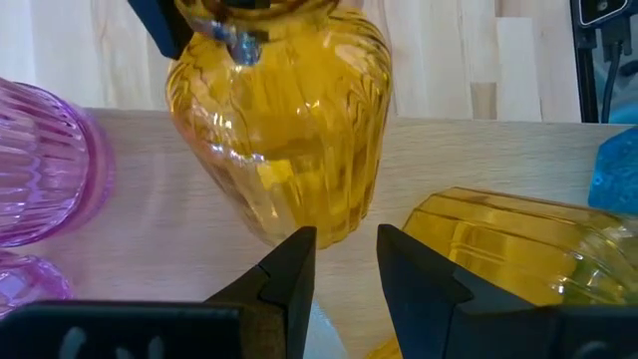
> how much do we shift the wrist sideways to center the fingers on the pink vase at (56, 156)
10 cm left
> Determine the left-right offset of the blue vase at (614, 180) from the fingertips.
15 cm right
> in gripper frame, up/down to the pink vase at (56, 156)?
3 cm up
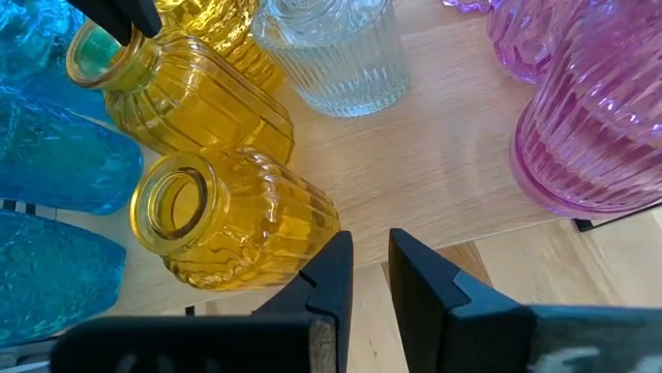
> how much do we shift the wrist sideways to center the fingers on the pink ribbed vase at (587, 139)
7 cm right
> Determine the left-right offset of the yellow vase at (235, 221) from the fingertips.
5 cm left
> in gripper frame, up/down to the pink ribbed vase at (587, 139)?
3 cm up
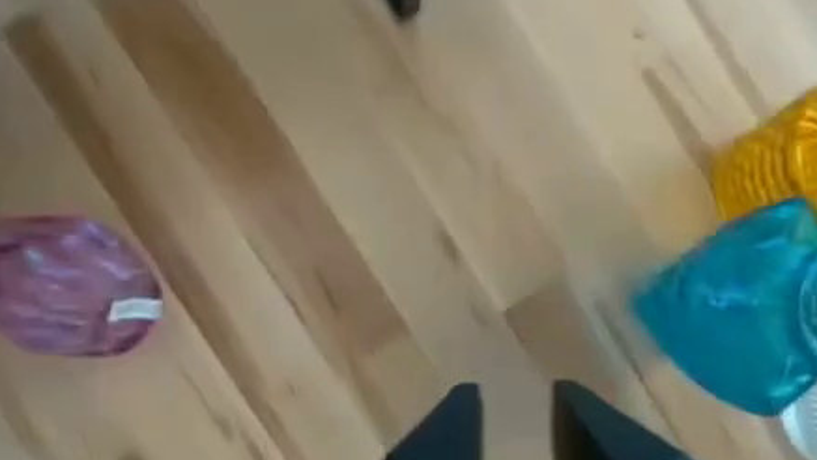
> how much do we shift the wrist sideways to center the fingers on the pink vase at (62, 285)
17 cm left
